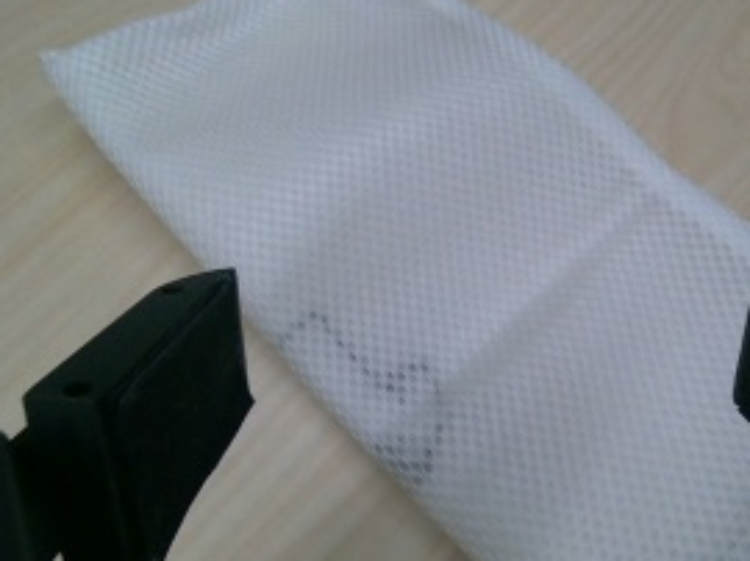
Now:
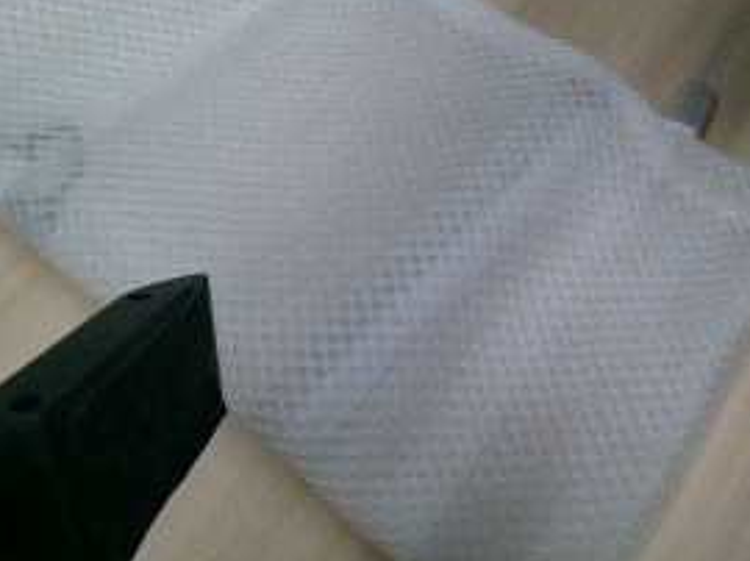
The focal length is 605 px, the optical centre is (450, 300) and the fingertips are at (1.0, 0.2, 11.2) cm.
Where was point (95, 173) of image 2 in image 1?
[457, 426]
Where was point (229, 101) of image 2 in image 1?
[553, 347]
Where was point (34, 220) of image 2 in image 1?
[411, 468]
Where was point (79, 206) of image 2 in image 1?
[449, 459]
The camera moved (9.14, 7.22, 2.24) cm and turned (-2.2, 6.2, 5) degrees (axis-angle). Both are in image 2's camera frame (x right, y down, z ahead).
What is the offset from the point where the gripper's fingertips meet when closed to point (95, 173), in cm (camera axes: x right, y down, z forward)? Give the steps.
Same point in image 1: (457, 426)
Lens distortion: small
Without the rotation = (457, 426) rotated by (2.2, -6.2, -5) degrees = (402, 404)
Disparity in x = 402 - 95 = 307 px
Pixels from centre = 402 - 450 = -48 px
Depth = (focal length × move right - pixels from centre × move ahead) / disparity = (605 × 9.14 - (-48) × 2.24) / 307 = (5529.7 - (-107.52)) / 307 = 5637.22 / 307 = 18.4 cm
Right of the camera = (x - centre x) × depth / focal length = (95 - 450) × 18.4 / 605 = -10.8 cm
Down from the camera = (y - centre y) × depth / focal length = (173 - 300) × 18.4 / 605 = -3.9 cm
Offset = (right, down, depth) - fingertips = (-10.8, -3.9, 18.4) - (1.0, 0.2, 11.2) = (-11.8, -4.1, 7.2) cm
Between the fingers? no
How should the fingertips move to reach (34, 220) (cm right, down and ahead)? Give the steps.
Same point in image 1: (411, 468)
Lens distortion: small
Without the rotation = (411, 468) rotated by (2.2, -6.2, -5) degrees = (359, 451)
Disparity in x = 359 - 34 = 325 px
Pixels from centre = 359 - 450 = -91 px
Depth = (focal length × move right - pixels from centre × move ahead) / disparity = (605 × 9.14 - (-91) × 2.24) / 325 = (5529.7 - (-203.84)) / 325 = 5733.54 / 325 = 17.6 cm
Right of the camera = (x - centre x) × depth / focal length = (34 - 450) × 17.6 / 605 = -12.1 cm
Down from the camera = (y - centre y) × depth / focal length = (220 - 300) × 17.6 / 605 = -2.3 cm
Offset = (right, down, depth) - fingertips = (-12.1, -2.3, 17.6) - (1.0, 0.2, 11.2) = (-13.1, -2.5, 6.4) cm
Between the fingers? no
